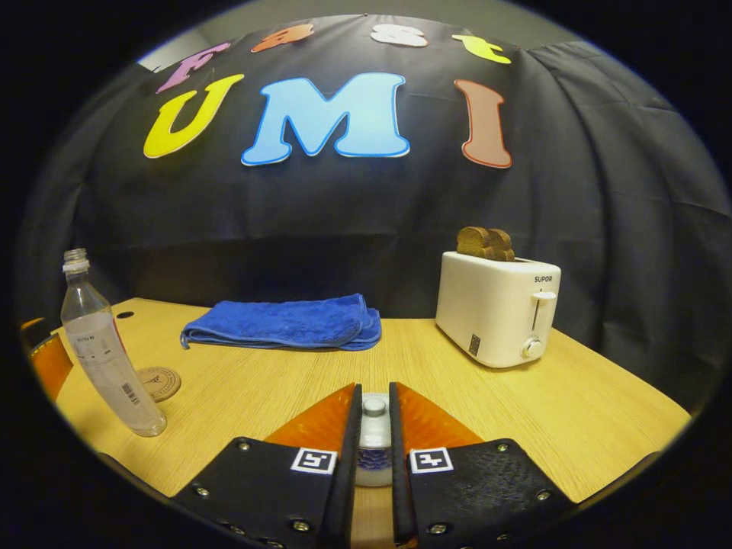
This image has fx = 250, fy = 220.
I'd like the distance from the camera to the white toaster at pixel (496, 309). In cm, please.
27.4
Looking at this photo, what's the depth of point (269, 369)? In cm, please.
29.7
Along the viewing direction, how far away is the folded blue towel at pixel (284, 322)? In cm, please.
40.4
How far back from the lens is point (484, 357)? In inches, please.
11.4
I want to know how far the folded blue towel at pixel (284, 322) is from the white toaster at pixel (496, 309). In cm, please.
33.9
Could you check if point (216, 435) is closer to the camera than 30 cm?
yes
